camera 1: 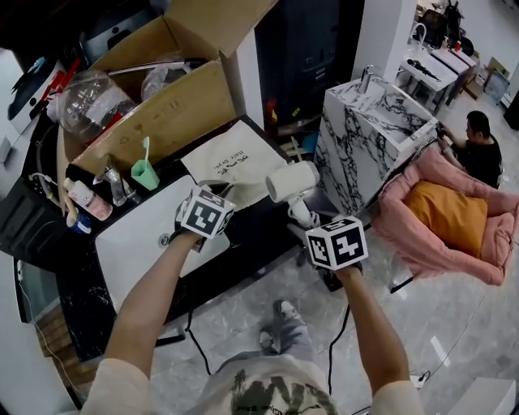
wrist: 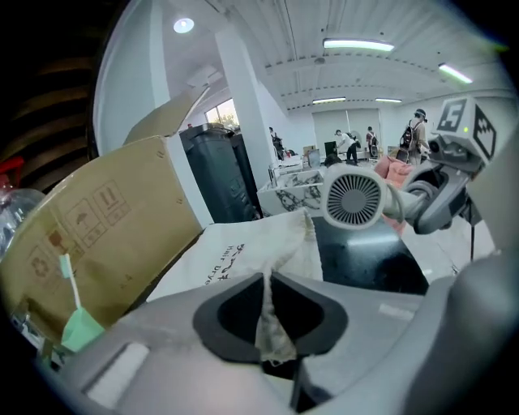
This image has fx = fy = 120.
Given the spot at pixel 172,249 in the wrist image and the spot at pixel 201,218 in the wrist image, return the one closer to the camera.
the spot at pixel 172,249 in the wrist image
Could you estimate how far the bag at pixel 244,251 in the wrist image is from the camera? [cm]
roughly 20.9 cm
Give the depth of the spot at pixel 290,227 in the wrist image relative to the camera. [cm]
roughly 22.7 cm
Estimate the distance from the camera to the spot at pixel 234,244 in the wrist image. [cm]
roughly 24.1 cm
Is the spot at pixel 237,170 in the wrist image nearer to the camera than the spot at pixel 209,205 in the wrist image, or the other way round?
the spot at pixel 209,205 in the wrist image
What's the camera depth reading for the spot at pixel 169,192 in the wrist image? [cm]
roughly 25.1 cm
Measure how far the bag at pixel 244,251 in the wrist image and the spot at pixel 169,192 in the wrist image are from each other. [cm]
roughly 22.7 cm
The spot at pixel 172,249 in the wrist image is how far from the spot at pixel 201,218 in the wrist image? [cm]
roughly 35.2 cm
